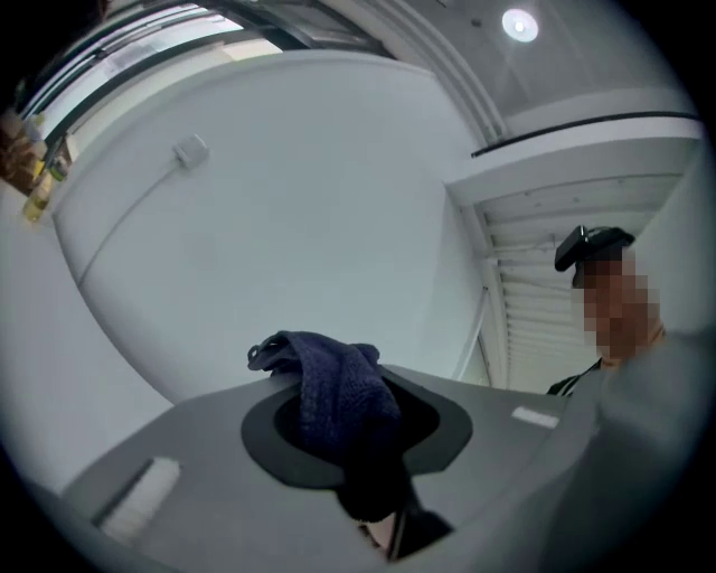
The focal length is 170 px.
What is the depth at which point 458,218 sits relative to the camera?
110.4cm

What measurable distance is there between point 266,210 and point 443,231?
0.99 m

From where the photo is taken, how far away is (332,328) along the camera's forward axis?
0.58m

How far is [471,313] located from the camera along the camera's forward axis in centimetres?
128.3

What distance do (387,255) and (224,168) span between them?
679 mm

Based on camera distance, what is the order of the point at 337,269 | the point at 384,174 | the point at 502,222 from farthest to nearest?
the point at 502,222 → the point at 384,174 → the point at 337,269

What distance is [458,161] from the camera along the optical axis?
119.1cm

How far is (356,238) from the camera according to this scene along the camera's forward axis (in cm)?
63.3

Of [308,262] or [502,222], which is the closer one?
[308,262]

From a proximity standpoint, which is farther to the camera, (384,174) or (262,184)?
(384,174)

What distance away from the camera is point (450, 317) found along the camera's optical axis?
1043 mm

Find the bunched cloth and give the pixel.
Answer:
(332, 392)

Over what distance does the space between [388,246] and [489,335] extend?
2.14 metres

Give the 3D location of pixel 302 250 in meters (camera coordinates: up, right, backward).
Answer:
(0.105, -0.164, -0.527)

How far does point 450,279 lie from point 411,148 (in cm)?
85.9

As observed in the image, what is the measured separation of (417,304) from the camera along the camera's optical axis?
83.2 centimetres

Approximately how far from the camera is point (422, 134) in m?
0.90

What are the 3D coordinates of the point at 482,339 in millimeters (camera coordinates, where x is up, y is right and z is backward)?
(-770, 1744, -1887)
